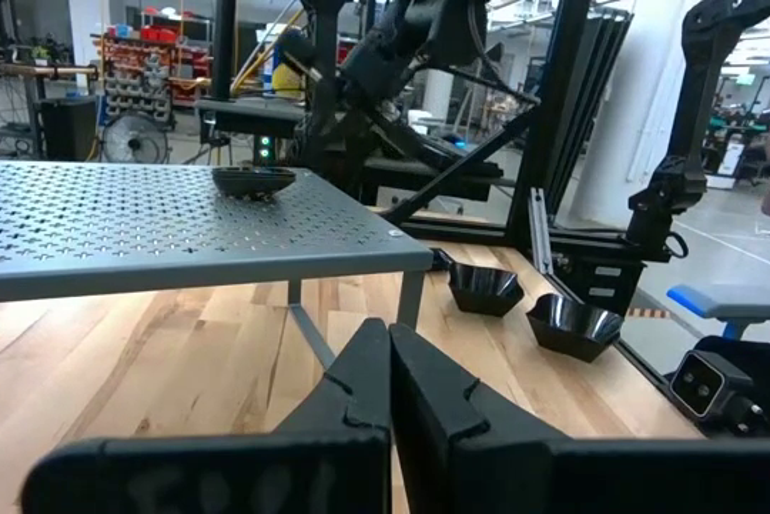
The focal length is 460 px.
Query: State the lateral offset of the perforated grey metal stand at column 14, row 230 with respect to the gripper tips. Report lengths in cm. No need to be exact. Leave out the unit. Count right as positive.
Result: -18
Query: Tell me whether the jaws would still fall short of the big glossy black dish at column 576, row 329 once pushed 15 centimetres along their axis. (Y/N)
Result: Y
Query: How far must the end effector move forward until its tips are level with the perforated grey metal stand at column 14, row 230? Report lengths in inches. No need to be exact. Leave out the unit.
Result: 5
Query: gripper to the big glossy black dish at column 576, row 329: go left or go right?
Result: right
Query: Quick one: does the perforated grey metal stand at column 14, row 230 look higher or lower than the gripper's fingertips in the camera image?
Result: higher
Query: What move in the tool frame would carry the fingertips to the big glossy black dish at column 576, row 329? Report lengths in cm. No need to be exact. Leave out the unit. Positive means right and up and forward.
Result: [23, -18, 34]
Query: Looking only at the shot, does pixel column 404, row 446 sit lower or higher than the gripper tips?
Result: lower
